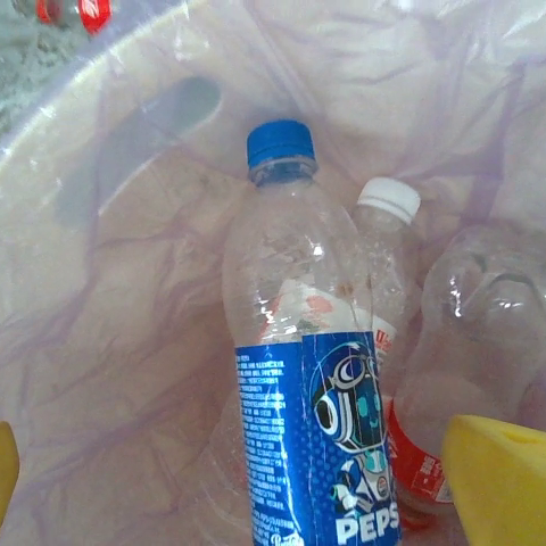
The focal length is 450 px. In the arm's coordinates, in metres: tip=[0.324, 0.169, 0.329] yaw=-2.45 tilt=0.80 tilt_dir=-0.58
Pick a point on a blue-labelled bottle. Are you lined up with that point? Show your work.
Blue-labelled bottle: at (309, 377)
Going straight down, the gripper lands at: (288, 431)
Offset right in the image ≈ 0.009 m
Offset up in the image ≈ 0.019 m
Image right, in the arm's axes = (cos(yaw), sin(yaw)) = (cos(-2.45), sin(-2.45)) = (-0.770, -0.638)
Image up, in the arm's axes = (-sin(yaw), cos(yaw)) = (0.638, -0.770)
Move = offset right * image right + offset up * image up = 0.009 * (-0.770, -0.638) + 0.019 * (0.638, -0.770) = (0.005, -0.020) m
Goal = tip + move = (0.324, 0.169) + (0.005, -0.020) = (0.329, 0.149) m
Length of the move = sqrt(0.005^2 + (-0.020)^2) = 0.021 m
Lined up (within 0.02 m)? 0.021 >= 0.02, so no
